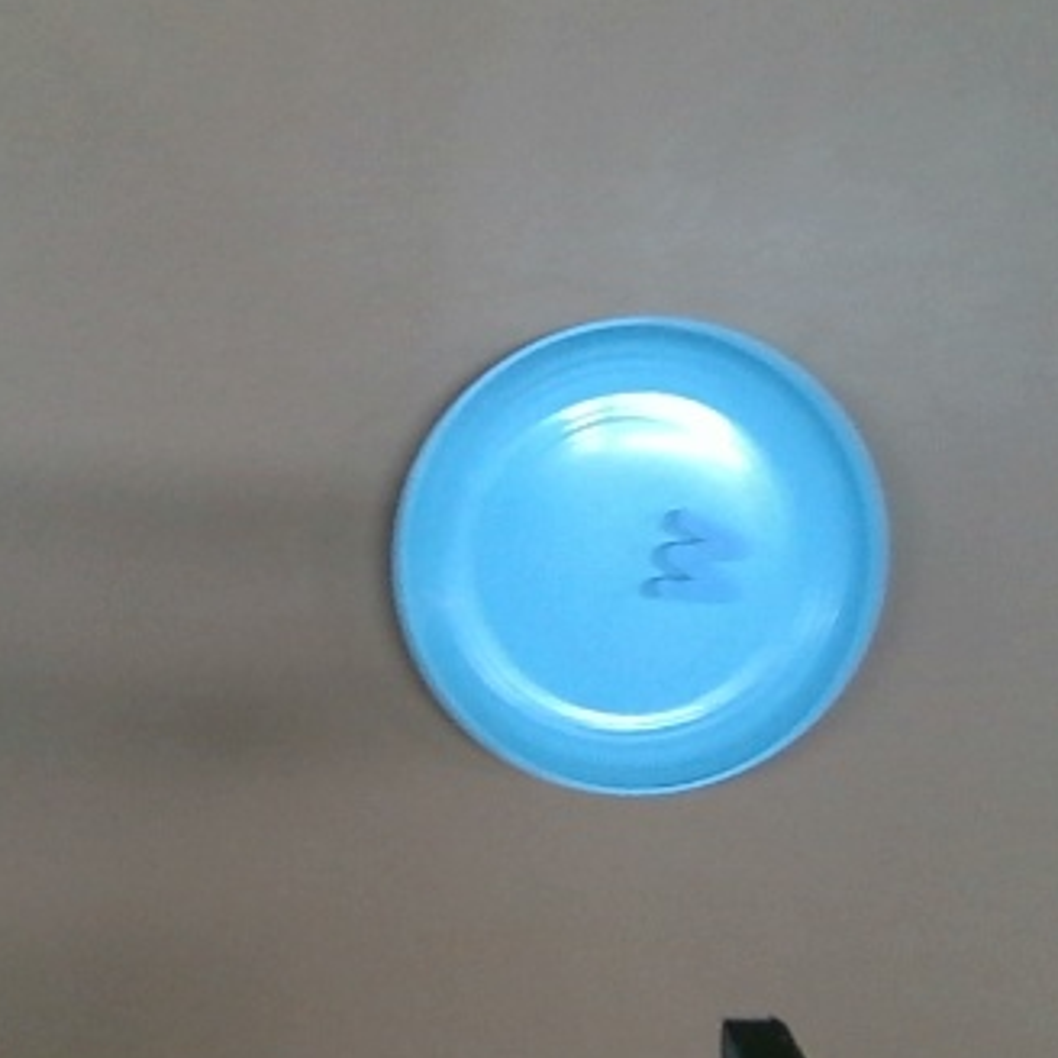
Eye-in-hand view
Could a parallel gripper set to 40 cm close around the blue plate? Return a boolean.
True
